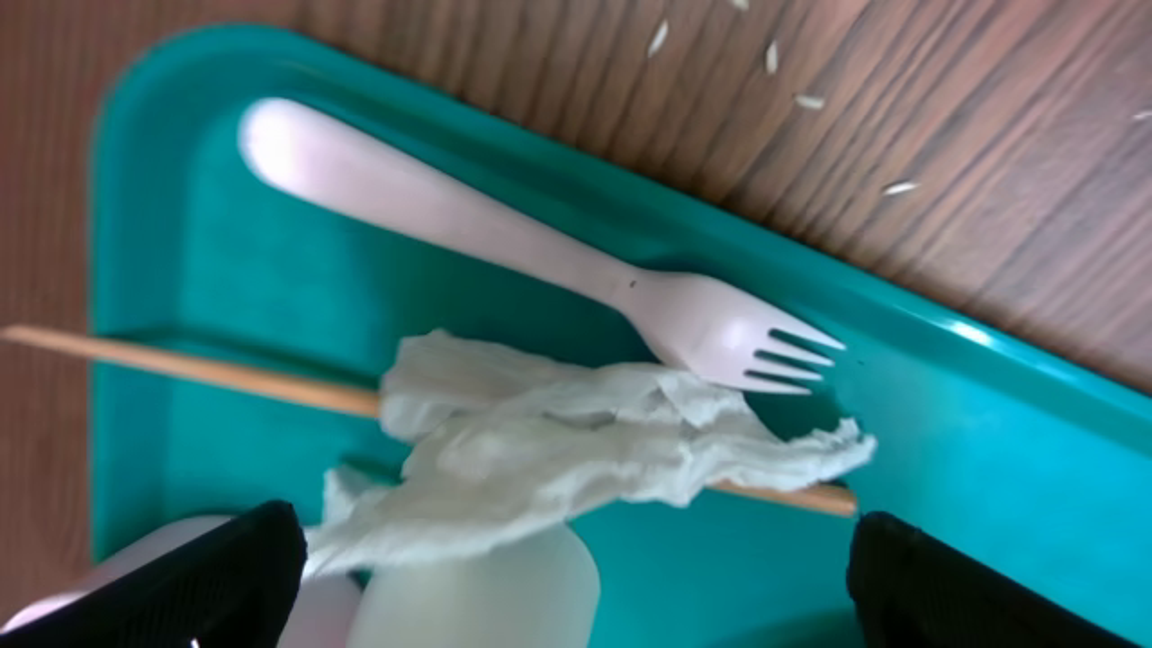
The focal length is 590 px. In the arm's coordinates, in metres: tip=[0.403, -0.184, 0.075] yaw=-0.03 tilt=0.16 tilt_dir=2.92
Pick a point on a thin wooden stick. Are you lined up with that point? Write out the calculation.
Thin wooden stick: at (825, 497)
Spot straight below the gripper: (609, 372)
Offset right in the picture ~ 0.063 m
Offset up in the picture ~ -0.044 m
Picture right, in the arm's axes = (cos(yaw), sin(yaw)) = (cos(-0.03), sin(-0.03)) = (1.000, -0.030)
Picture up, in the arm's axes = (-sin(yaw), cos(yaw)) = (0.030, 1.000)
Move = offset right * picture right + offset up * picture up = 0.063 * (1.000, -0.030) + (-0.044) * (0.030, 1.000) = (0.062, -0.046) m
Goal = tip + move = (0.403, -0.184) + (0.062, -0.046) = (0.465, -0.230) m
Distance to move = sqrt(0.062**2 + (-0.046)**2) = 0.077 m
Lined up (within 0.02 m)? 0.077 >= 0.02, so no
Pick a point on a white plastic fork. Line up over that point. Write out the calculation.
White plastic fork: at (702, 323)
Spot straight below the gripper: (609, 372)
Offset right in the picture ~ 0.022 m
Offset up in the picture ~ 0.013 m
Picture right, in the arm's axes = (cos(yaw), sin(yaw)) = (cos(-0.03), sin(-0.03)) = (1.000, -0.030)
Picture up, in the arm's axes = (-sin(yaw), cos(yaw)) = (0.030, 1.000)
Move = offset right * picture right + offset up * picture up = 0.022 * (1.000, -0.030) + 0.013 * (0.030, 1.000) = (0.022, 0.012) m
Goal = tip + move = (0.403, -0.184) + (0.022, 0.012) = (0.425, -0.172) m
Distance to move = sqrt(0.022**2 + 0.012**2) = 0.025 m
Lined up to begin with (within 0.02 m)? 0.025 >= 0.02, so no
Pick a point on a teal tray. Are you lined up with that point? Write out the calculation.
Teal tray: at (245, 278)
Spot straight below the gripper: (609, 372)
Offset right in the picture ~ -0.105 m
Offset up in the picture ~ 0.013 m
Picture right, in the arm's axes = (cos(yaw), sin(yaw)) = (cos(-0.03), sin(-0.03)) = (1.000, -0.030)
Picture up, in the arm's axes = (-sin(yaw), cos(yaw)) = (0.030, 1.000)
Move = offset right * picture right + offset up * picture up = -0.105 * (1.000, -0.030) + 0.013 * (0.030, 1.000) = (-0.105, 0.016) m
Goal = tip + move = (0.403, -0.184) + (-0.105, 0.016) = (0.298, -0.168) m
Distance to move = sqrt((-0.105)**2 + 0.016**2) = 0.106 m
Lined up (within 0.02 m)? 0.106 >= 0.02, so no
